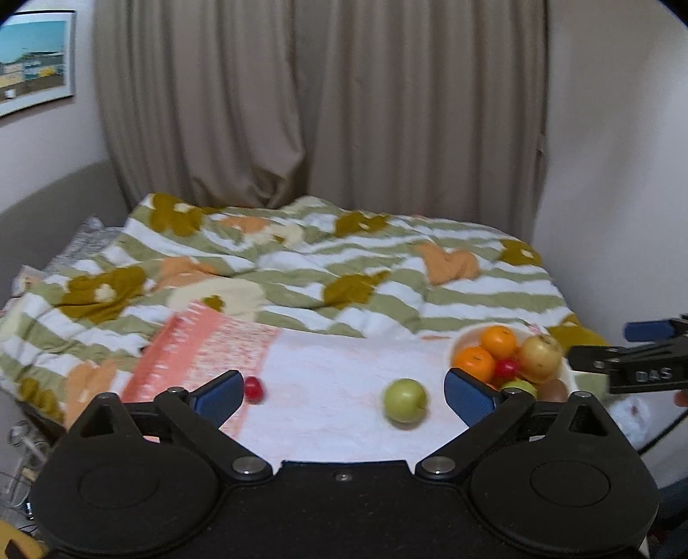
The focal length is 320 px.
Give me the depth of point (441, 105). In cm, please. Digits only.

117.3

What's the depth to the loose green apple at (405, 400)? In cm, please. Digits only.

35.0

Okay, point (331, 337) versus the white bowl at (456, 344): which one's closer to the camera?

white bowl at (456, 344)

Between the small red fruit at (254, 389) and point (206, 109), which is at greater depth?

point (206, 109)

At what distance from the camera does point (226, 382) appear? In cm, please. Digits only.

12.7

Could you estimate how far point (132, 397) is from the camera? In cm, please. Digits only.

36.2

